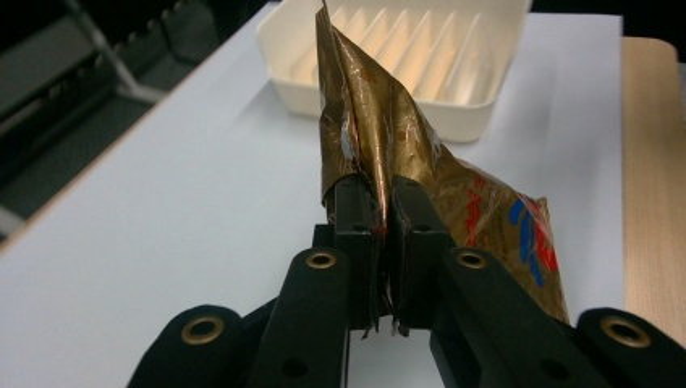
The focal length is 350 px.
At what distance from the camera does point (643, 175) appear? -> 29.9 centimetres
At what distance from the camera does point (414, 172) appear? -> 10.8 centimetres
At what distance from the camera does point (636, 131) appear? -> 32.8 centimetres
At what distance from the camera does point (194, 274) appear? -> 28.5 centimetres
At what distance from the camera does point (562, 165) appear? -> 29.6 centimetres
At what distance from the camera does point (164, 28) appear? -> 202.8 centimetres
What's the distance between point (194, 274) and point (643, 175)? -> 38.7 centimetres
